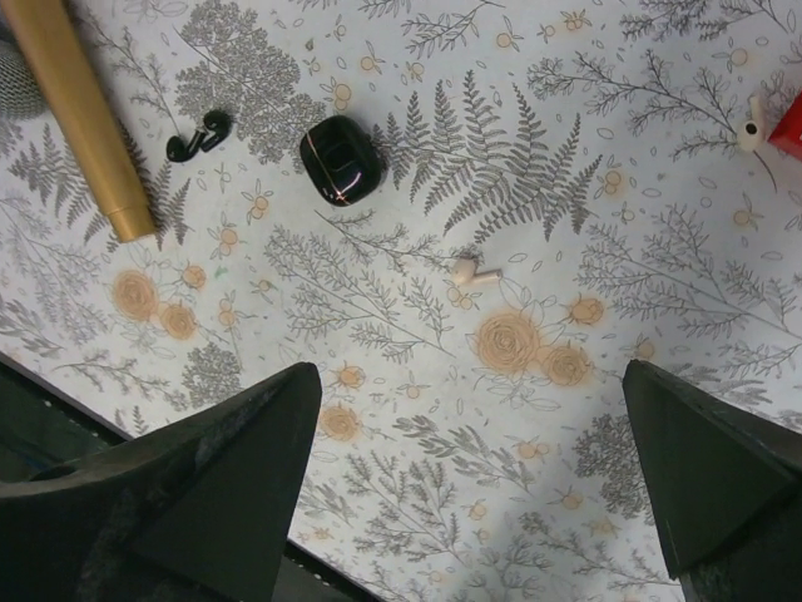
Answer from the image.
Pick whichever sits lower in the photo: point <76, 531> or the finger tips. point <76, 531>
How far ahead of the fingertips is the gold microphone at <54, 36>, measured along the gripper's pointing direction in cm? 28.0
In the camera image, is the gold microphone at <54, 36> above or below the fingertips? above
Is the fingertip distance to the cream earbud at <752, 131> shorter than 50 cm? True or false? true
